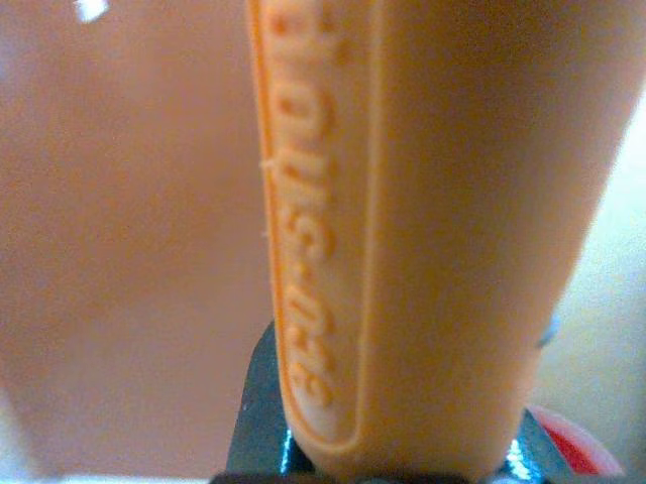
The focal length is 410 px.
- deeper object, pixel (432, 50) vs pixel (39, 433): pixel (39, 433)
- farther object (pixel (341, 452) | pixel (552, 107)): pixel (341, 452)
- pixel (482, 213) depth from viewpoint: 0.05 m
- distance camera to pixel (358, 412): 0.06 m
